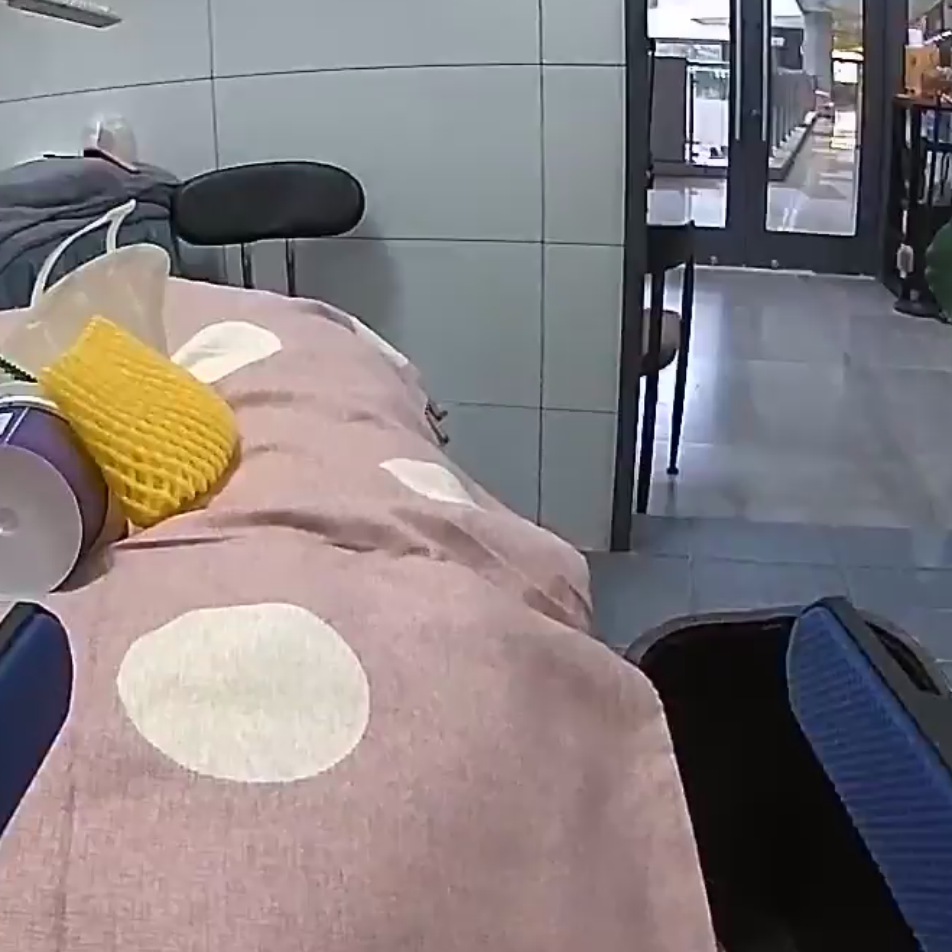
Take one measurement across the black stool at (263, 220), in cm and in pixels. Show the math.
Real size ≈ 29.1 cm
Edges: (172, 205), (341, 234)
Size in the image = √((341 - 172)² + (234 - 205)²) = 171 px
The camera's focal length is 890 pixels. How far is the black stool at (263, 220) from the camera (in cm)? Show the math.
Depth = focal length × real size / size in the image = 890 × 29.1 / 171 = 151.5 cm
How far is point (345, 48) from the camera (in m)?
1.452
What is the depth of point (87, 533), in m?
0.323
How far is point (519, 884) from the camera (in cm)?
20.5
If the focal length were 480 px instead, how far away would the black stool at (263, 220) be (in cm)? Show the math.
Depth = focal length × real size / size in the image = 480 × 29.1 / 171 = 81.7 cm
